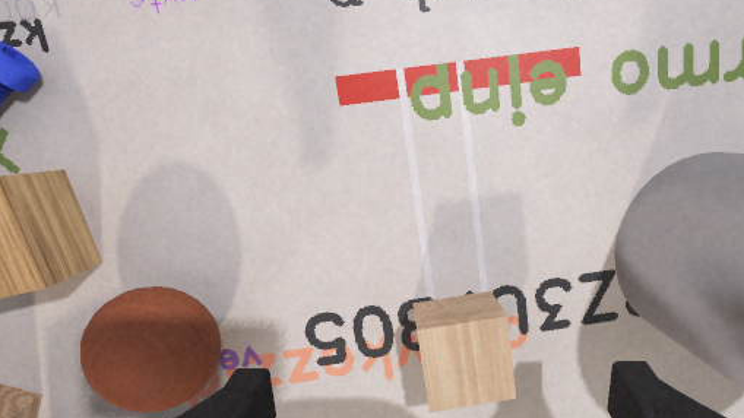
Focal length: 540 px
Gripper-to-block at 28,234 alignment offset, please. [inches] Format: JSON Use signs: + is right and up.
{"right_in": -4.9, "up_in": 1.6}

Q: in the gripper's own frame, how should the end effector translate to align with the ball? [inches] Format: JSON Count right and up as positive.
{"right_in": -3.5, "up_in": 0.3}

To point the jaws dead-on at pixel 423,162, how much should they move horizontally and vertically in the gripper's own frame? [inches] Format: JSON Use signs: + is right and up.
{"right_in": -0.2, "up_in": 2.2}

What about pixel 53,66, within 10 inches of the jaw tips? Format: JSON
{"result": true}

